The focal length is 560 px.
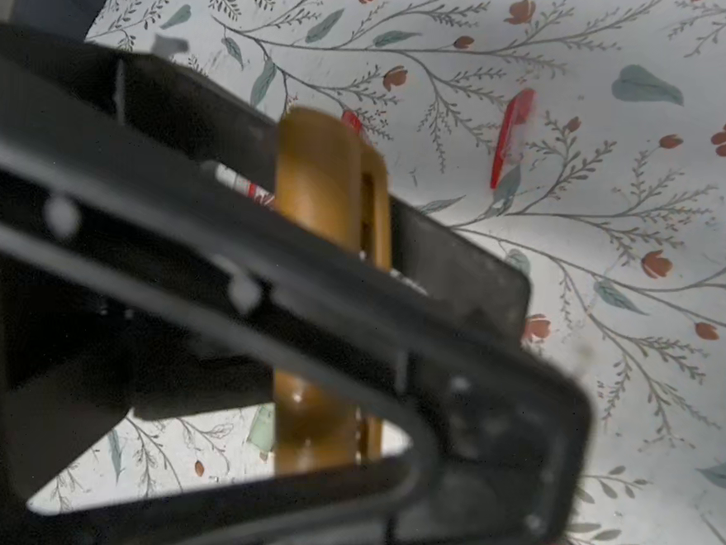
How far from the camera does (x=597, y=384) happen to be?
23.4 cm

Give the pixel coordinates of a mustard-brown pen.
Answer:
(322, 196)

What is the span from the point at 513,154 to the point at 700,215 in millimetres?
85

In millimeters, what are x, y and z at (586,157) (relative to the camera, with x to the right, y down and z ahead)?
(104, -50, 272)

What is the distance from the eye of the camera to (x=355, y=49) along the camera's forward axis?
1.173 feet

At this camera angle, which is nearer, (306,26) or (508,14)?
(508,14)

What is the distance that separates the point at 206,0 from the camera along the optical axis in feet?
1.448

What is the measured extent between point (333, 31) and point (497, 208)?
172 millimetres

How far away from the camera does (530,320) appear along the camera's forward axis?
25.3 centimetres

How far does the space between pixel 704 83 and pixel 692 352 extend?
0.383ft

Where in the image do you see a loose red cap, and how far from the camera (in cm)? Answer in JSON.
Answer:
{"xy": [511, 141], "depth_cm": 28.9}

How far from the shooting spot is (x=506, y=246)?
0.271m

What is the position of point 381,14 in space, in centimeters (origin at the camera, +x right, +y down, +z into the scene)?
(0.9, -15.1, 35.9)

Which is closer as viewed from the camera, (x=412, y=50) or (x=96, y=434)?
(x=96, y=434)

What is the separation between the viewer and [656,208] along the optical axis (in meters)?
0.252

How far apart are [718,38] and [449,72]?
124 millimetres

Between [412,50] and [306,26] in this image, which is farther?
[306,26]

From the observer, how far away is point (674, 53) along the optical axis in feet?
0.903

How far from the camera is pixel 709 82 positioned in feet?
0.866
